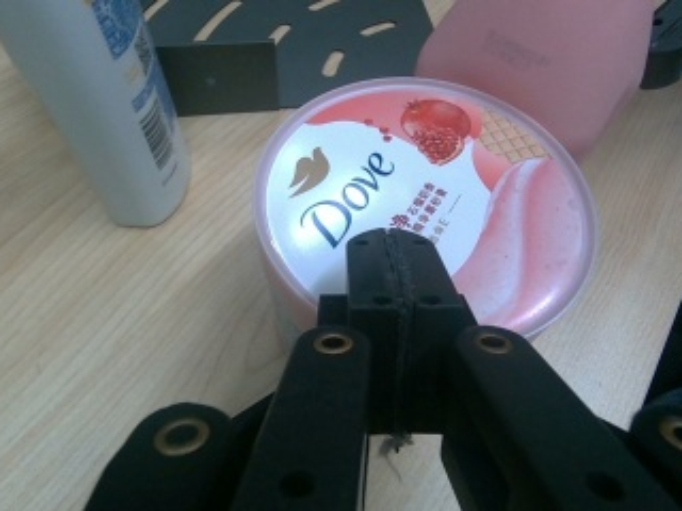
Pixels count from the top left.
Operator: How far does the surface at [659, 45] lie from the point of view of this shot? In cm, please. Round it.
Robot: Close to 17 cm.
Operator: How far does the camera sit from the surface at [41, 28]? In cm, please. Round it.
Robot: 13 cm.
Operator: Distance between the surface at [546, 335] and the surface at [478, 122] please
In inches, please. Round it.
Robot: Estimated: 4 in.
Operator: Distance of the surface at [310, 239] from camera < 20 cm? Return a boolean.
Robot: true
